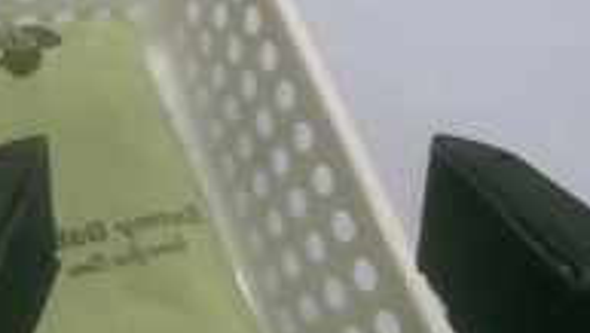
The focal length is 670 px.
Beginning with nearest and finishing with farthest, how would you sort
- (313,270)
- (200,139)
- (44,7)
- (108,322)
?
(108,322)
(313,270)
(44,7)
(200,139)

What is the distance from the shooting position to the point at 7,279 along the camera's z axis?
71 mm

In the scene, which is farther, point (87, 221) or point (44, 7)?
point (44, 7)

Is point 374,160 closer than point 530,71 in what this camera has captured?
Yes

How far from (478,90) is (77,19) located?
19.3 centimetres

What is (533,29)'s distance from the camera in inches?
14.60

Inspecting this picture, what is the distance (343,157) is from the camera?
0.596 feet

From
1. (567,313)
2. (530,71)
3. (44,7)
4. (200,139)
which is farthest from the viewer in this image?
(530,71)

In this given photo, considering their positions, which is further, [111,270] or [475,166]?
[111,270]

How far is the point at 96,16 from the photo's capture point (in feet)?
0.754

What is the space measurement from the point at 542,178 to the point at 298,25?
4.51 inches

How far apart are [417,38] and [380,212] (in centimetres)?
17.6

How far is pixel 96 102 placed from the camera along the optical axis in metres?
0.207

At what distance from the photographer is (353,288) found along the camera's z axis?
18.5 cm

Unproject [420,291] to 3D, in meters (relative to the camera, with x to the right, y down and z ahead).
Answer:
(0.029, 0.030, 0.168)

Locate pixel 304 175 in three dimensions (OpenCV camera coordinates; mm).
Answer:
(2, 3, 198)

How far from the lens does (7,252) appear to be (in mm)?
70

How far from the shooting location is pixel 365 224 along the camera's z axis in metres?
0.179

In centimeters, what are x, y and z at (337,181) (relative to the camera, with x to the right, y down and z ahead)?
(1.1, 0.4, 18.5)

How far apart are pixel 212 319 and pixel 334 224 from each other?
43 millimetres

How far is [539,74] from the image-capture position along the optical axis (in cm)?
35.7
